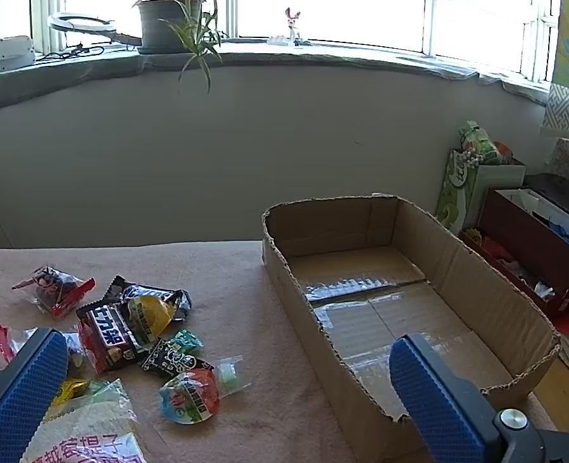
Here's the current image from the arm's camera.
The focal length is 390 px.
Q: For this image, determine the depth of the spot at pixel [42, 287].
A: around 29.9 centimeters
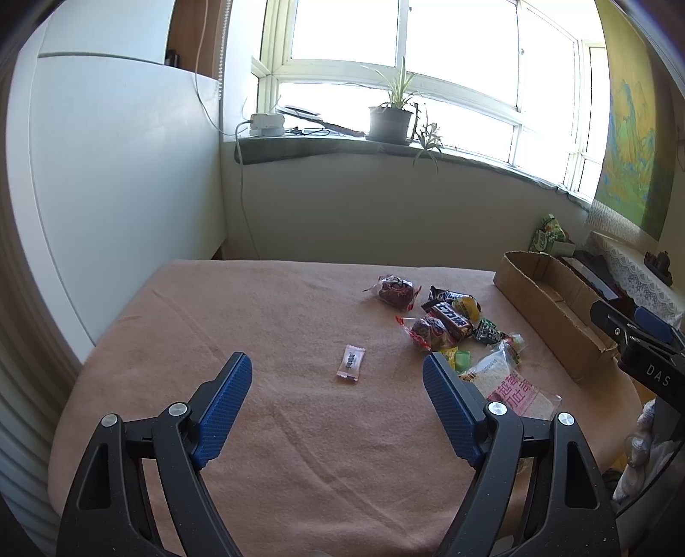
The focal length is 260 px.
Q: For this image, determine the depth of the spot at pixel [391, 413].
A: around 22.1 centimeters
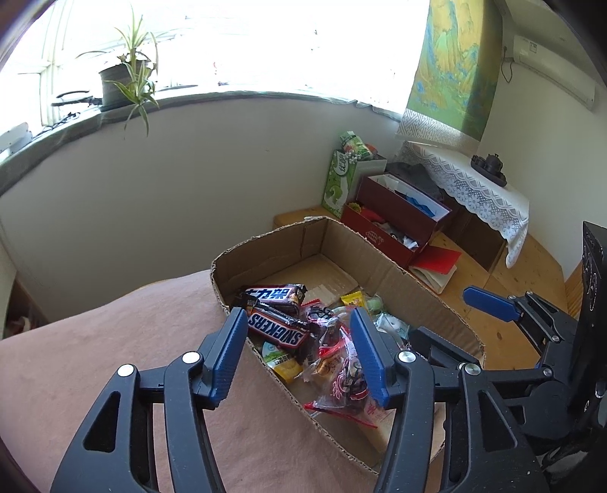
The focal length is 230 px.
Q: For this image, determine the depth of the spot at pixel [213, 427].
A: around 14.9 centimeters
